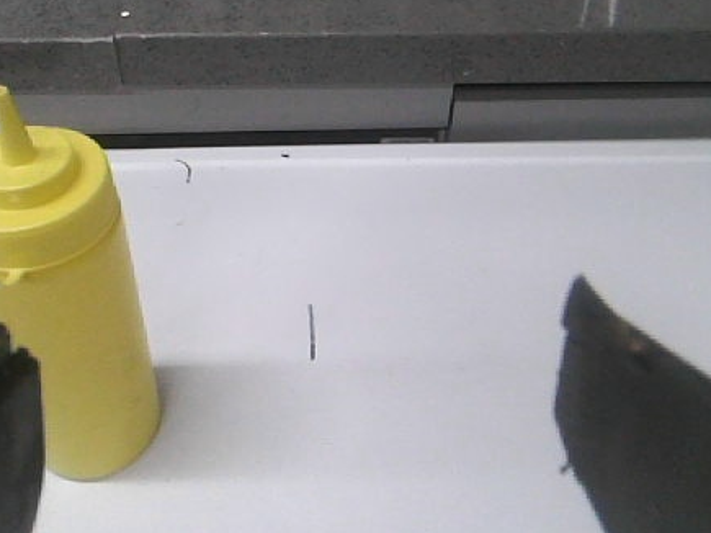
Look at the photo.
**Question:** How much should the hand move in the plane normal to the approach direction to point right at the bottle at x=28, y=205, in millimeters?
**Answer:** Left: 91 millimetres, down: 45 millimetres.

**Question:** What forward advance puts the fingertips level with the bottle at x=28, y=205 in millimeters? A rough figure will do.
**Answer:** Around 159 millimetres.

